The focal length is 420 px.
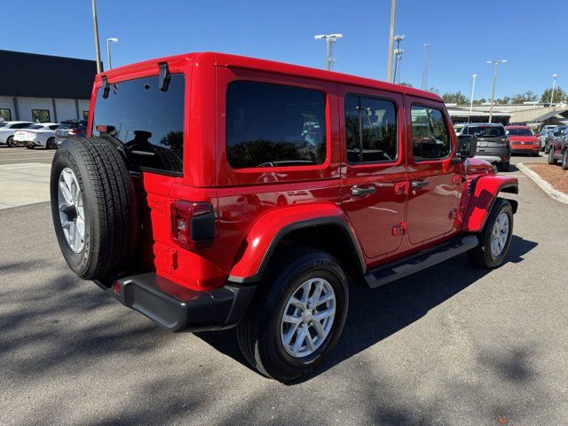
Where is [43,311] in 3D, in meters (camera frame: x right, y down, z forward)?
(-2.08, 0.85, 3.66)

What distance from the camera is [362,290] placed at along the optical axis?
429 centimetres

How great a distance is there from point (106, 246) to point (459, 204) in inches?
138

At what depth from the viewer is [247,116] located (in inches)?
98.1

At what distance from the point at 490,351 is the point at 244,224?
2.16 m

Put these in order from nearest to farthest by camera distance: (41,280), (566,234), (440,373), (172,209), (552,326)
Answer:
(172,209)
(440,373)
(552,326)
(41,280)
(566,234)

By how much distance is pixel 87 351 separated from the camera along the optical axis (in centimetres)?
307

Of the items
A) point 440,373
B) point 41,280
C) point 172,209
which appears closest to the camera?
point 172,209

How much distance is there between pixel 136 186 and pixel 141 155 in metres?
0.21

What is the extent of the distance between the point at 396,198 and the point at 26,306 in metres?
3.32

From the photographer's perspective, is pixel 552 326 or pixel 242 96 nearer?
pixel 242 96

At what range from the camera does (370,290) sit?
4277 millimetres

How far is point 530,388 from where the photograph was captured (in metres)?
2.75

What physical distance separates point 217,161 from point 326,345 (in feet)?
4.90

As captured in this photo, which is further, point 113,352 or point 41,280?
point 41,280

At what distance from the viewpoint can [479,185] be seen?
4715mm

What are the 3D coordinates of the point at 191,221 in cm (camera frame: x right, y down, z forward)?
(-49, 4, 223)

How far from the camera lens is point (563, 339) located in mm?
3371

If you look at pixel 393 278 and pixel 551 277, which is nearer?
pixel 393 278

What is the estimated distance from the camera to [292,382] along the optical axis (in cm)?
280

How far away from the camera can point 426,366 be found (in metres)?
2.99

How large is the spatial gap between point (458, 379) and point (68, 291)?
348cm

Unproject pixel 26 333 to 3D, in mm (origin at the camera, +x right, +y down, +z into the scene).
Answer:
(-1986, 927, 3271)
